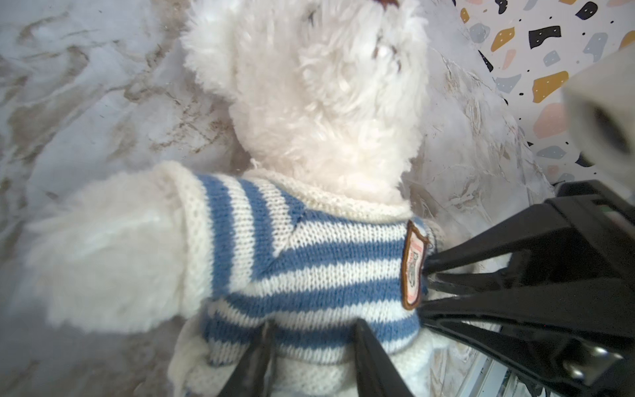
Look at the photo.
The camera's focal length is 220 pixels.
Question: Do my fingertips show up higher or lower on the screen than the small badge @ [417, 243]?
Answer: lower

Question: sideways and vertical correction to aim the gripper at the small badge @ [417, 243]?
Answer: right by 53 millimetres; up by 24 millimetres

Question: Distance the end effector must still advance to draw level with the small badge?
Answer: 29 millimetres

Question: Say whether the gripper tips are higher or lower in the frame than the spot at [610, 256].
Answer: lower

